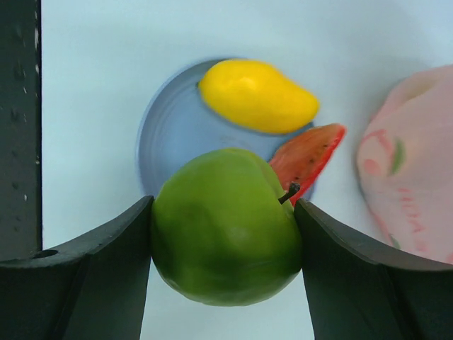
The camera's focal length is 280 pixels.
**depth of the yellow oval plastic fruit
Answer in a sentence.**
From where the picture was taken, the yellow oval plastic fruit is about 249 mm away.

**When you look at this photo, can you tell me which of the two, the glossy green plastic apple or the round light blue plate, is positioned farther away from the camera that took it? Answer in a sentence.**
Of the glossy green plastic apple and the round light blue plate, the more distant from the viewpoint is the round light blue plate.

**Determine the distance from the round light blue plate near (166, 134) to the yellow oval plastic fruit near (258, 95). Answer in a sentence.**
The direct distance between the round light blue plate and the yellow oval plastic fruit works out to 94 mm.

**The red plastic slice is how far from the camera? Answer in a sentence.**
The depth of the red plastic slice is 269 mm.

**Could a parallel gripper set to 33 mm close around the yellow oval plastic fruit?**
No.

